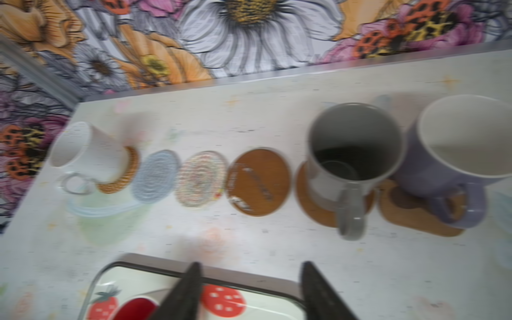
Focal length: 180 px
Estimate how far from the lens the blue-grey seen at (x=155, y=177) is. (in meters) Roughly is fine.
0.36 m.
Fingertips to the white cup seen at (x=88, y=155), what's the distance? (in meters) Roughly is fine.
0.36 m.
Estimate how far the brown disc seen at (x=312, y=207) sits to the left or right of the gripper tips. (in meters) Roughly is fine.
0.09 m right.
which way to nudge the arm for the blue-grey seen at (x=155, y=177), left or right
Left.
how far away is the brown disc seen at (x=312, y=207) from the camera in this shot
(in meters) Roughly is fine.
0.26 m.
